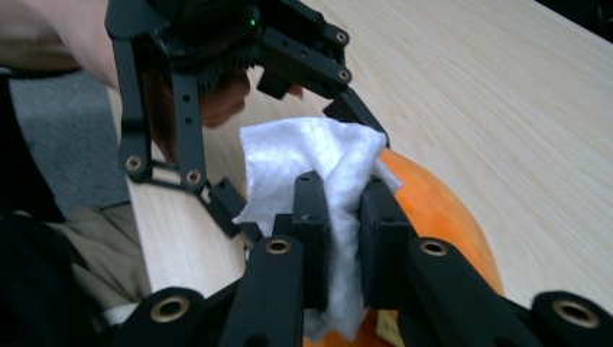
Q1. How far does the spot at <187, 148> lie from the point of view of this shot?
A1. 12.7 centimeters

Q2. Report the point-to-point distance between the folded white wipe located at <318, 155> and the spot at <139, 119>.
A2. 7.3 centimeters

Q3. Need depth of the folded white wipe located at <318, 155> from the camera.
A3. 10.6 centimeters

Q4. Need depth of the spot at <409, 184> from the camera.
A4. 13.1 centimeters

